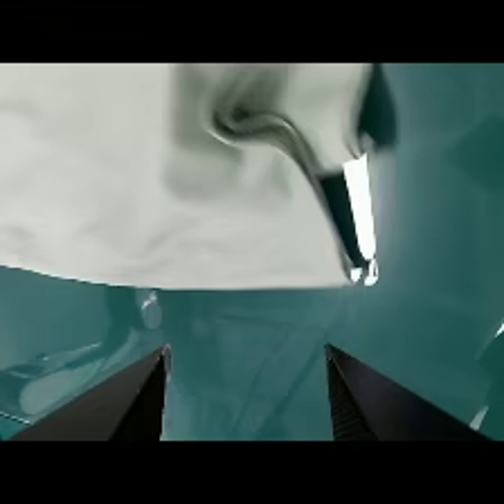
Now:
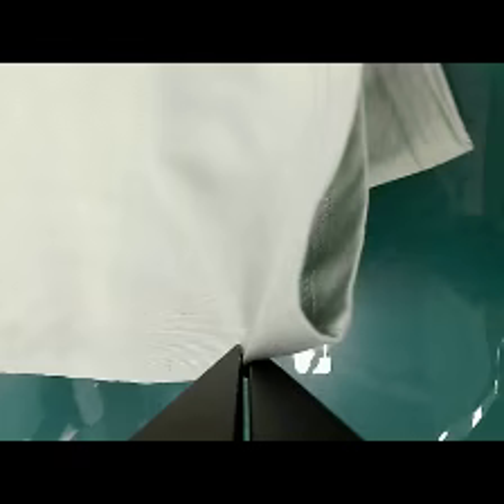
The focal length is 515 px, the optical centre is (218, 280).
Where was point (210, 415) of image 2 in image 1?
on the gripper
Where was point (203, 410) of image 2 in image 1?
on the gripper
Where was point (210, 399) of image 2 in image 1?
on the gripper
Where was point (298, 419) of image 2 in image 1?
on the gripper
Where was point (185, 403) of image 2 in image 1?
on the gripper
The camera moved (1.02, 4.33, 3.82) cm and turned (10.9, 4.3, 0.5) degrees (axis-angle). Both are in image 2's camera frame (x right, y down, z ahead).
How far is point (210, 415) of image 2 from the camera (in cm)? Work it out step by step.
In image 1: it moves with the camera, so can't triangulate
Depth by eye ≈ 11.6 cm
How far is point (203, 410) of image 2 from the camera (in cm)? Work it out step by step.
In image 1: it moves with the camera, so can't triangulate
Depth by eye ≈ 11.8 cm
